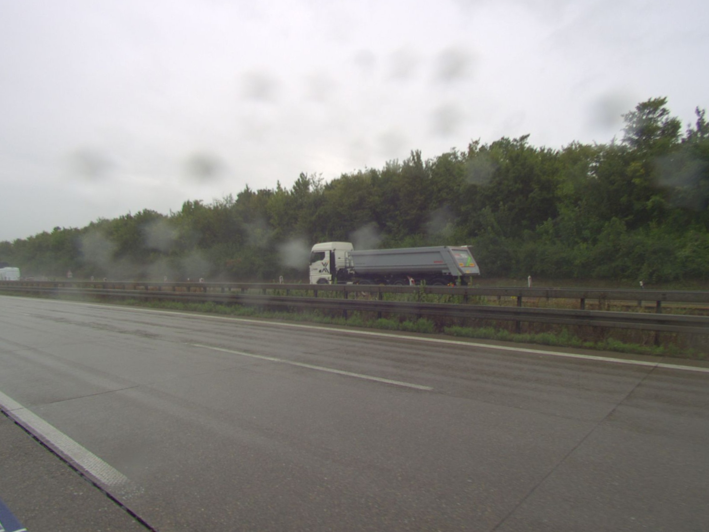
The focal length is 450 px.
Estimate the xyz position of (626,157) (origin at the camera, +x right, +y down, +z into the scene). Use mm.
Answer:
(20031, -7781, 34157)

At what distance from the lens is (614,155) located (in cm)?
3376

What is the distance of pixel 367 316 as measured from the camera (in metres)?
12.5

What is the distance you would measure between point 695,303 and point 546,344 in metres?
2.95

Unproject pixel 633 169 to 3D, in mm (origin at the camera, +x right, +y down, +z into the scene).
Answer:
(19361, -6495, 32207)

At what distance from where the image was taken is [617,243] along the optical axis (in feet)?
103

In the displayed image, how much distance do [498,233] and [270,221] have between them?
3234 cm

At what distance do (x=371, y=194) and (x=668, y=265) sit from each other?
2612cm

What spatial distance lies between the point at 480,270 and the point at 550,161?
18127 mm

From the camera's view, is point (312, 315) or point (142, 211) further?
point (142, 211)

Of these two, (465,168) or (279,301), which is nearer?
(279,301)

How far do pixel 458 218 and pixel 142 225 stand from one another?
5849 centimetres

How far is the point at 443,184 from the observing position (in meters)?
43.6

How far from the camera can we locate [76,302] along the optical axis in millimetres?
23792

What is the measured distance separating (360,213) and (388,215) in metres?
3.31

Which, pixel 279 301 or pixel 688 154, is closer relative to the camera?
pixel 279 301

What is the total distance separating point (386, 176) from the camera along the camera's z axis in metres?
50.3

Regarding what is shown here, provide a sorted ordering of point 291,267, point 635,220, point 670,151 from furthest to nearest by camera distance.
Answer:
point 291,267, point 635,220, point 670,151

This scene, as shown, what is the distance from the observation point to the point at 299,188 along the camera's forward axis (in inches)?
2302

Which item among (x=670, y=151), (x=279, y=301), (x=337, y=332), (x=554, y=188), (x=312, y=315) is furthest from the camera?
(x=554, y=188)

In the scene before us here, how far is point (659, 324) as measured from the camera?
372 inches

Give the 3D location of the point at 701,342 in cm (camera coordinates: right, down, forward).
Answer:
(592, 127, 798)

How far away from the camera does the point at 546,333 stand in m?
9.40
